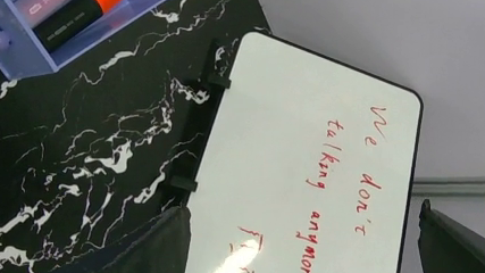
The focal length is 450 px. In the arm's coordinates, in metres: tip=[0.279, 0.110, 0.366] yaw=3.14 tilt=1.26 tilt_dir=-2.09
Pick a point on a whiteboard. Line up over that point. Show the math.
Whiteboard: pixel (298, 205)
Spot straight below the gripper: left of the picture
Offset right in the picture ~ 0.360 m
Offset up in the picture ~ -0.001 m
Picture right, in the arm's axes = (cos(yaw), sin(yaw)) = (cos(3.14), sin(3.14)) = (-1.000, 0.002)
Picture up, in the arm's axes = (-sin(yaw), cos(yaw)) = (-0.002, -1.000)
Move = offset right * picture right + offset up * picture up = 0.360 * (-1.000, 0.002) + (-0.001) * (-0.002, -1.000) = (-0.360, 0.002) m
Target = tip + move = (0.279, 0.110) + (-0.360, 0.002) = (-0.081, 0.112) m
Distance to move = sqrt((-0.360)**2 + 0.002**2) = 0.360 m
Lined up to begin with (within 0.02 m)? 0.360 >= 0.02, so no
